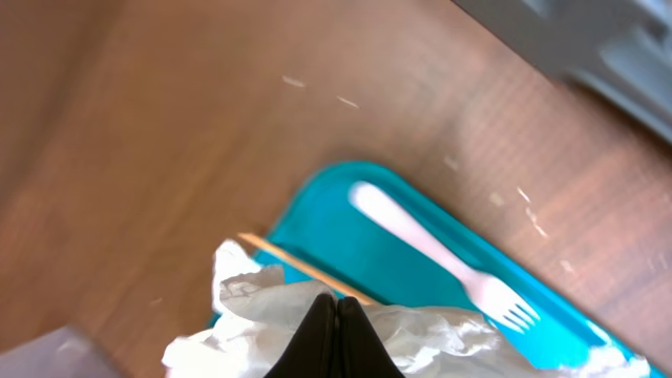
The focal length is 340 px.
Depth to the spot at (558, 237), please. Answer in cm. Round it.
approx. 23 centimetres

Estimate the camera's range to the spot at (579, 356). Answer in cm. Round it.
approx. 24 centimetres

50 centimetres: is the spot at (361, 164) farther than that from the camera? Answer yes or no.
no

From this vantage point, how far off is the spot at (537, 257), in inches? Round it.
approx. 9 inches

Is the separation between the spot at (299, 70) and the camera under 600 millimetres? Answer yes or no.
yes

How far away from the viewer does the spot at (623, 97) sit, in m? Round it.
approx. 0.21 metres

